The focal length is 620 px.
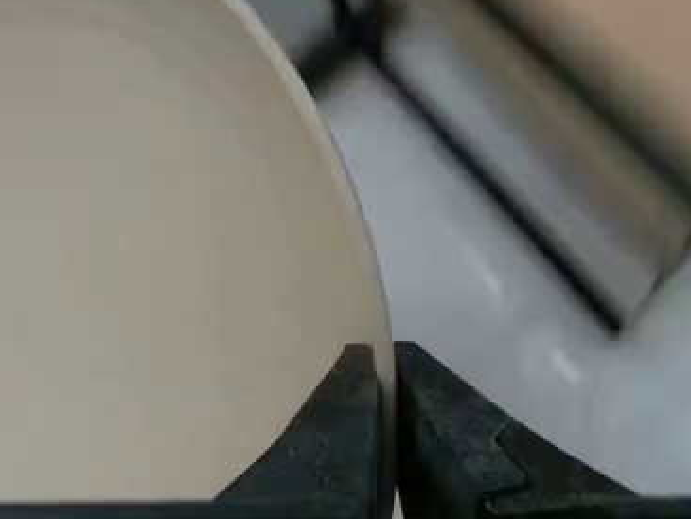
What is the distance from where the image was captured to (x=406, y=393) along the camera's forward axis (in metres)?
0.083

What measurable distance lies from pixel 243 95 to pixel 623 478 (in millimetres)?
255

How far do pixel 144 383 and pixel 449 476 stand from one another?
9.1cm

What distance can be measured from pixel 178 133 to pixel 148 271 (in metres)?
0.031

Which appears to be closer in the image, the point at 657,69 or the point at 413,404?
the point at 413,404

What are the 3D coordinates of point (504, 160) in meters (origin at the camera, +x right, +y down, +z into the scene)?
(0.086, -0.054, 0.334)

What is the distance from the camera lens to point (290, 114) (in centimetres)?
11.3

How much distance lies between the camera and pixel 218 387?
0.430 feet

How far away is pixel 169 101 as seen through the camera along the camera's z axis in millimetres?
124

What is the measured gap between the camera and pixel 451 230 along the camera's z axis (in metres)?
0.335

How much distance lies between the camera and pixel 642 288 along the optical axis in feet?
0.968

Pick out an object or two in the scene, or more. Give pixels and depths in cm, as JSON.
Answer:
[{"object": "shelf board", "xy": [673, 31], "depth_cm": 17.4}]

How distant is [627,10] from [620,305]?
15.8cm

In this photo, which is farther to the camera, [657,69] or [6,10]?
[657,69]

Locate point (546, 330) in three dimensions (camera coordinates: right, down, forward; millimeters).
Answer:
(99, 35, 305)

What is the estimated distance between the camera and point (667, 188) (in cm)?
16.6

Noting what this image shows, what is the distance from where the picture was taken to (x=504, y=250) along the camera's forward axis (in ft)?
1.056

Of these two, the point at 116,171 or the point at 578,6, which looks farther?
the point at 578,6
